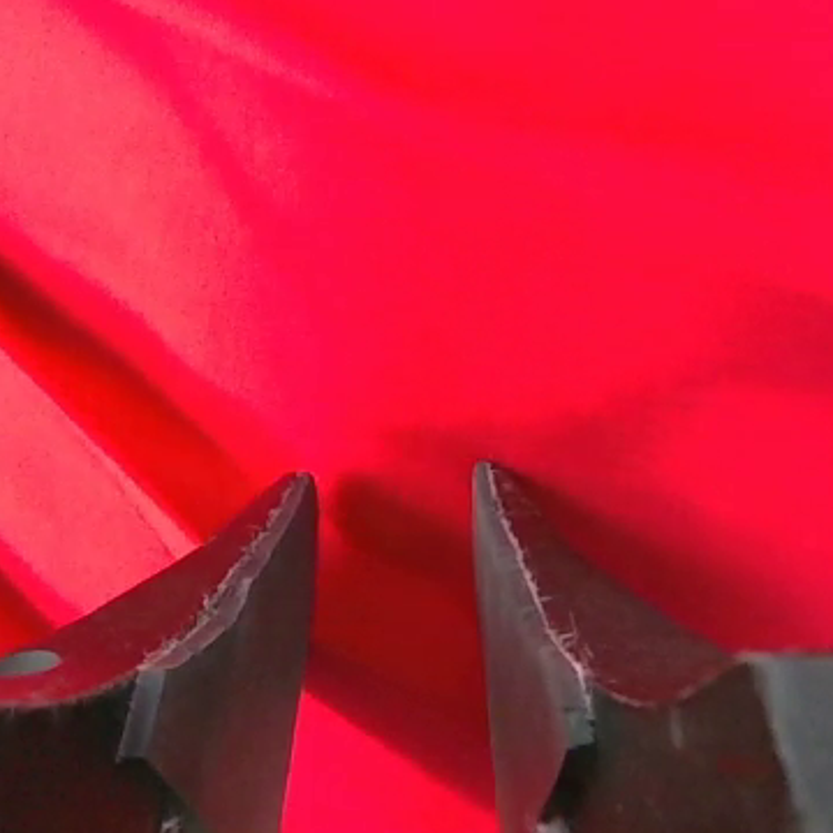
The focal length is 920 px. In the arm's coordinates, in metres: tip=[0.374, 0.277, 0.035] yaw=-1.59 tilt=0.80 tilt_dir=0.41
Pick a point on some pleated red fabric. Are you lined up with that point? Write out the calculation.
Pleated red fabric: pixel (686, 167)
Going straight down, the gripper lands at: (413, 478)
Gap right in the picture ≈ 0.044 m
Gap up in the picture ≈ 0.051 m
Picture right, in the arm's axes = (cos(yaw), sin(yaw)) = (cos(-1.59), sin(-1.59)) = (-0.019, -1.000)
Picture up, in the arm's axes = (-sin(yaw), cos(yaw)) = (1.000, -0.019)
Move = gap right × picture right + gap up × picture up = 0.044 × (-0.019, -1.000) + 0.051 × (1.000, -0.019) = (0.050, -0.045) m
New position = tip + move = (0.374, 0.277) + (0.050, -0.045) = (0.424, 0.232) m
Distance to move = √(0.050² + (-0.045)²) = 0.067 m
Lined up (within 0.02 m)? 0.067 ≥ 0.02, so no
